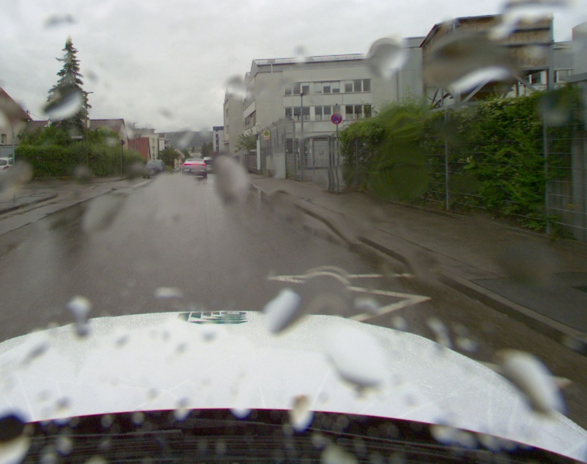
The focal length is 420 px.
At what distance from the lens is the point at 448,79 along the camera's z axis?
13.7 m

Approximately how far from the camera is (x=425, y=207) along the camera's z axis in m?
10.5

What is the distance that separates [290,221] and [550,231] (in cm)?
469

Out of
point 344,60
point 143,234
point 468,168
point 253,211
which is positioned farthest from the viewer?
point 344,60

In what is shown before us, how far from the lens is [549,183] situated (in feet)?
23.7

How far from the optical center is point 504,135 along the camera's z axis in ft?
26.3

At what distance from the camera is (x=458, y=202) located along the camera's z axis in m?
9.50

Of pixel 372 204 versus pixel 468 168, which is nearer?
pixel 468 168

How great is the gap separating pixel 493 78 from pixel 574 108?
6.85 m

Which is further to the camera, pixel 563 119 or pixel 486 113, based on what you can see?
pixel 486 113

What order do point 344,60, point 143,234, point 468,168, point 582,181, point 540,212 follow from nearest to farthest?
1. point 582,181
2. point 540,212
3. point 143,234
4. point 468,168
5. point 344,60

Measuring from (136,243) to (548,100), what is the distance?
22.2ft

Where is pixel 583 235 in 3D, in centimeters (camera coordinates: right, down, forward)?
(387, -5, 696)

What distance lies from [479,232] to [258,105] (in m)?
49.5

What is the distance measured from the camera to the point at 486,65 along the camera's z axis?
1229 centimetres

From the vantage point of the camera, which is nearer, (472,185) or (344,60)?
(472,185)

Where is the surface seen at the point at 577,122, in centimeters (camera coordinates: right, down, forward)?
(398, -164, 693)

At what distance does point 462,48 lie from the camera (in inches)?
480

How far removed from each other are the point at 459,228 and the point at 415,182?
2939 millimetres

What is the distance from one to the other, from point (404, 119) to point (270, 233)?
5.15 metres

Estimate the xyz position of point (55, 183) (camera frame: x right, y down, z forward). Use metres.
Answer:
(-14.99, -2.81, 24.39)

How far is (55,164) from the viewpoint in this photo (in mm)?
25830

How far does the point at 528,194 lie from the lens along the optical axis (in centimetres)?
761
